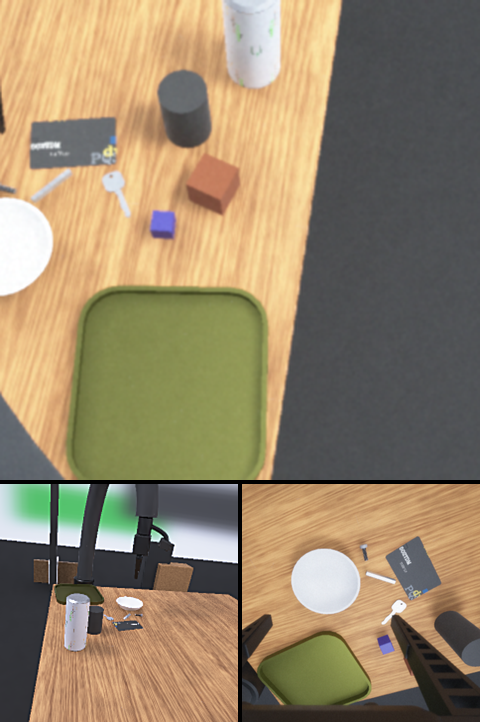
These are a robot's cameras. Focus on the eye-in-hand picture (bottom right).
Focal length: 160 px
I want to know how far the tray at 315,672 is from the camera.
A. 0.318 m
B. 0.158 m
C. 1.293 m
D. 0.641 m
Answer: A. 0.318 m
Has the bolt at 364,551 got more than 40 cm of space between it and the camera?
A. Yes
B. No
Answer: B. No
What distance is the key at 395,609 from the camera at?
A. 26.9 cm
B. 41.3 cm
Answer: A. 26.9 cm
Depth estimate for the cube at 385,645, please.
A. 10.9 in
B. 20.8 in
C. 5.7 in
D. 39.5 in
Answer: A. 10.9 in
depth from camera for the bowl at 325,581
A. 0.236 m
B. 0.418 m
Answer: A. 0.236 m
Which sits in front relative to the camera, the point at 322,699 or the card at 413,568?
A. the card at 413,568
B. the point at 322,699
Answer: A. the card at 413,568
